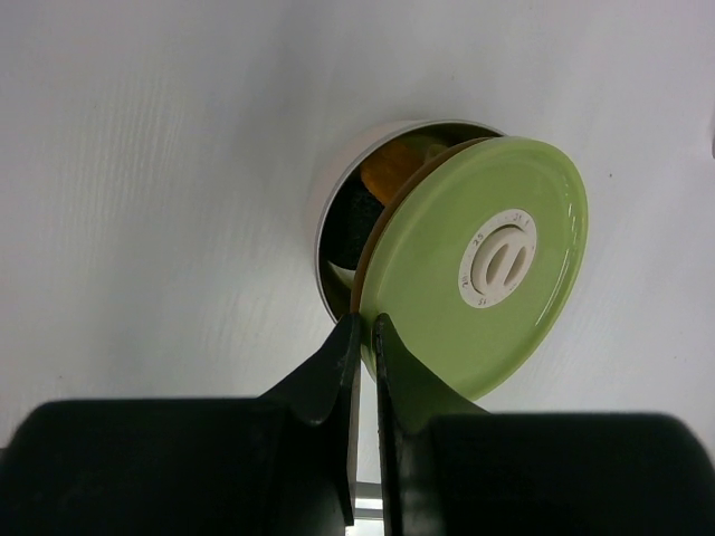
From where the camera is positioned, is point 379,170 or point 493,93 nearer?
point 379,170

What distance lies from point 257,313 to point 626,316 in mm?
260

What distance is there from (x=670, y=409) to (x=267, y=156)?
375mm

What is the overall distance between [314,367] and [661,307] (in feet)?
1.05

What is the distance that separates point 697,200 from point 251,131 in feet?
0.97

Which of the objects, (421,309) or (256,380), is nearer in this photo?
(421,309)

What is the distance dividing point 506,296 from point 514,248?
0.94 inches

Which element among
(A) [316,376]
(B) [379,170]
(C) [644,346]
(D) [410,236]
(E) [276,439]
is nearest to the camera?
(E) [276,439]

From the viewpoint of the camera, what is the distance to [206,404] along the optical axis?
35 mm

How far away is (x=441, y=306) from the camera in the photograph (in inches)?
6.49

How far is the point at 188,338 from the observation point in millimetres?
251

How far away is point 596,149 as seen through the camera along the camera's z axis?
0.870ft

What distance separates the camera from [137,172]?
21.7 cm

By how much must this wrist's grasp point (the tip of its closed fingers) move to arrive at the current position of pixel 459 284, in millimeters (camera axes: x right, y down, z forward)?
(35, -13, 16)

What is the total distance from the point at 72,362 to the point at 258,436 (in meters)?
0.26

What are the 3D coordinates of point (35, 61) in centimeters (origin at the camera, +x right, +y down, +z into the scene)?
(-14.7, -9.3, 19.4)

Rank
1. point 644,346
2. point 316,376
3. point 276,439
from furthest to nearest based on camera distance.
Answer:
point 644,346, point 316,376, point 276,439

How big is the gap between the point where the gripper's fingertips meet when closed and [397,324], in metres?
0.01

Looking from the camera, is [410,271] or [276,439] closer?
[276,439]

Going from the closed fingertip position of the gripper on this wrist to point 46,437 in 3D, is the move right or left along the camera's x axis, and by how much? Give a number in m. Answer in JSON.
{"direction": "left", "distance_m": 0.025}

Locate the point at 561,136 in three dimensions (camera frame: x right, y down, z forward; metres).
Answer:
(0.118, -0.079, 0.258)

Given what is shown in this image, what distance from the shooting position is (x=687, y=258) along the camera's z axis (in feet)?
1.01

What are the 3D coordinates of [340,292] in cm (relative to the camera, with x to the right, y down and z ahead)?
(-1.1, 1.1, 21.3)

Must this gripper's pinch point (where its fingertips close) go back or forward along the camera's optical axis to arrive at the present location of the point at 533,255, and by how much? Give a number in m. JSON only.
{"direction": "forward", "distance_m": 0.029}

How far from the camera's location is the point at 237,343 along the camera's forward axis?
0.26 meters

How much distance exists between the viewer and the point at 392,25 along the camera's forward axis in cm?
21.9

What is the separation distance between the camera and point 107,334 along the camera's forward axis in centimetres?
24.0
